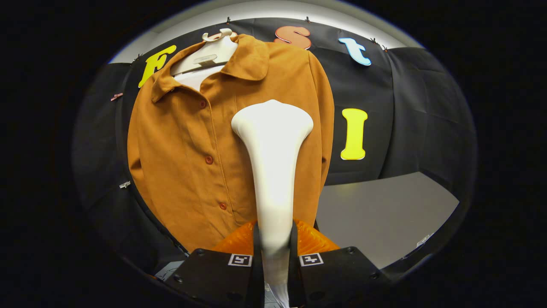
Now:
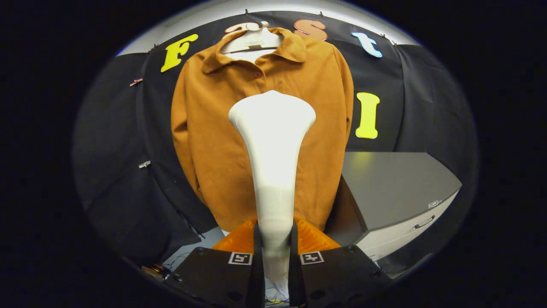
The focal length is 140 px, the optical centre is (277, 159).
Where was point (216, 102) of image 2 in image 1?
[163, 140]
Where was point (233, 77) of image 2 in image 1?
[177, 109]
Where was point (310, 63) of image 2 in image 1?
[272, 81]
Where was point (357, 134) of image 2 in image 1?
[342, 156]
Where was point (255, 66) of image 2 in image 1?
[197, 92]
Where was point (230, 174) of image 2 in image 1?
[189, 219]
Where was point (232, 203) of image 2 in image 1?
[198, 244]
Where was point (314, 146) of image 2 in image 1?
hidden
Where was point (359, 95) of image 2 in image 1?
[344, 112]
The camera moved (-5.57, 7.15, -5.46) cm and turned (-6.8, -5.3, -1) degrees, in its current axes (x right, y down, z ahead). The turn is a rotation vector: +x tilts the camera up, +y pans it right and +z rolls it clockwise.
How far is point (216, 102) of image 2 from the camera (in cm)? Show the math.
In image 1: (163, 140)
Lens distortion: too large to triangulate
Estimated depth ~ 24.7 cm
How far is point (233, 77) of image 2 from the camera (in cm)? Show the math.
In image 1: (177, 109)
Lens distortion: too large to triangulate
Estimated depth ~ 22.4 cm
